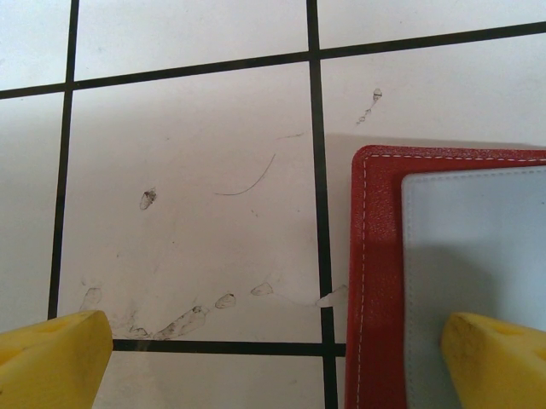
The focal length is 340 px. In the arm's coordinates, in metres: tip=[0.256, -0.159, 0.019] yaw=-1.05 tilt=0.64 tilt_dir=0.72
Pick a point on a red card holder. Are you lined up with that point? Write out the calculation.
Red card holder: at (374, 366)
Where the gripper would land, going straight down: (282, 320)
Gap right in the image ≈ 0.028 m
Gap up in the image ≈ -0.012 m
Image right, in the arm's axes = (cos(yaw), sin(yaw)) = (cos(-1.05), sin(-1.05)) = (0.498, -0.867)
Image up, in the arm's axes = (-sin(yaw), cos(yaw)) = (0.867, 0.498)
Move = gap right × image right + gap up × image up = 0.028 × (0.498, -0.867) + (-0.012) × (0.867, 0.498) = (0.004, -0.030) m
New position = tip + move = (0.256, -0.159) + (0.004, -0.030) = (0.260, -0.189) m
Distance to move = √(0.004² + (-0.030)²) = 0.030 m
Lined up (within 0.02 m)? 0.030 ≥ 0.02, so no
